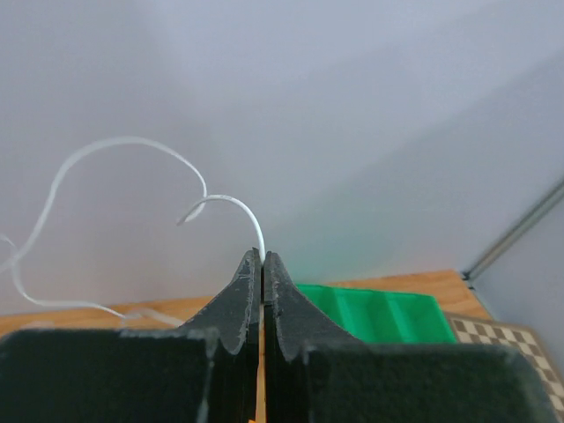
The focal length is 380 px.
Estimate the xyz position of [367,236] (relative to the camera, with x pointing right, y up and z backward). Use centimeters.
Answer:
(17.6, -5.3, -80.4)

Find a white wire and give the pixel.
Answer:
[123, 138]

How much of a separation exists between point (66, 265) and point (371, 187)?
0.52 metres

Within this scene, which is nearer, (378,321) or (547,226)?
(378,321)

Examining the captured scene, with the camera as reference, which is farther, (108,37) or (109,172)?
(109,172)

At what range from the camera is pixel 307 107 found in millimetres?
516

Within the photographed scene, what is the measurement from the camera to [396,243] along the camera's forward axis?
86.7 cm

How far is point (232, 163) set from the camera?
541mm

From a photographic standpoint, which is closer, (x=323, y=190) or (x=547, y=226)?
(x=323, y=190)

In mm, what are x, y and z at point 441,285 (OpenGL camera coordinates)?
(420, -195, -1023)

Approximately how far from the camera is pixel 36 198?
46.9 cm

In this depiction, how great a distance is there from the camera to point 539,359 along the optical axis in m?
0.91

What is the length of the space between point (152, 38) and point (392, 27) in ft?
0.94

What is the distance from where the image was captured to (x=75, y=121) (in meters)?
0.42

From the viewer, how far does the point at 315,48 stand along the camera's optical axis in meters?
0.46

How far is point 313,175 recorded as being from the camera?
617mm

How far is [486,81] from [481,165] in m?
0.21

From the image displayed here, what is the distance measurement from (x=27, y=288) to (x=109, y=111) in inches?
13.52
